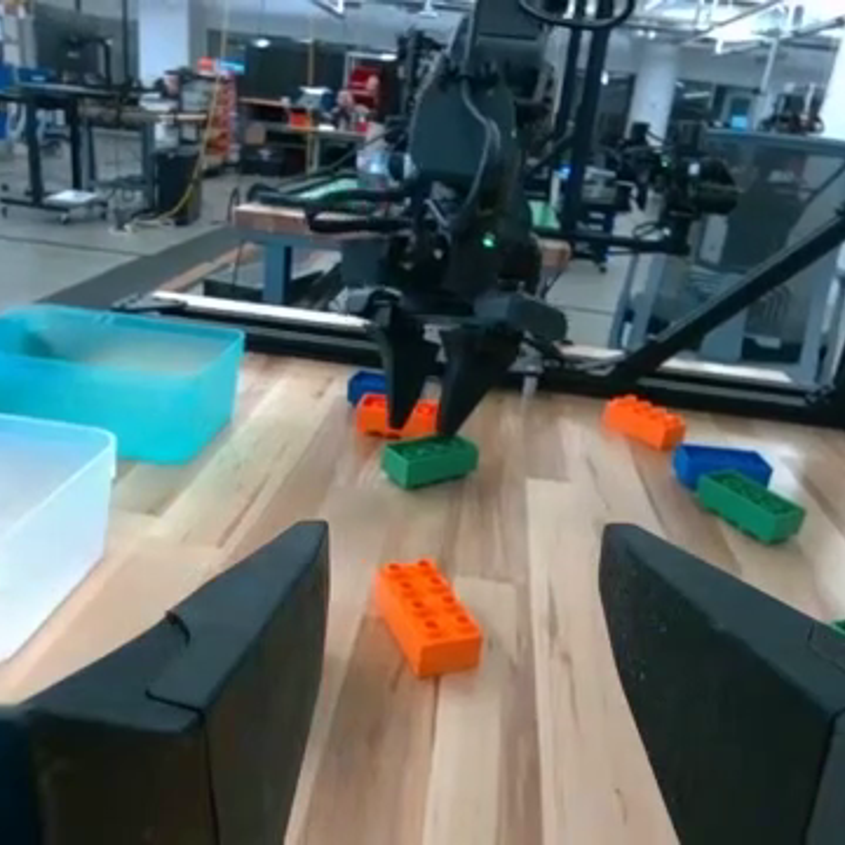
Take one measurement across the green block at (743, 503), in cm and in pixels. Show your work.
Physical span ≈ 6.9 cm
Opposite edges: (701, 481), (796, 532)
Span in the image = √((796 - 701)² + (532 - 481)²) = 108 px
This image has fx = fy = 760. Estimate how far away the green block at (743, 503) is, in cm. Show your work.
Depth = focal length × physical span / span in the image = 760 × 6.9 / 108 = 48.6 cm
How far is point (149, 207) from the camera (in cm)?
451.8
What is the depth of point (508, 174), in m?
0.461
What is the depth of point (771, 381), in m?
0.777
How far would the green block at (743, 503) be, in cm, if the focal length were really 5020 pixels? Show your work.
Depth = focal length × physical span / span in the image = 5020 × 6.9 / 108 = 320.7 cm
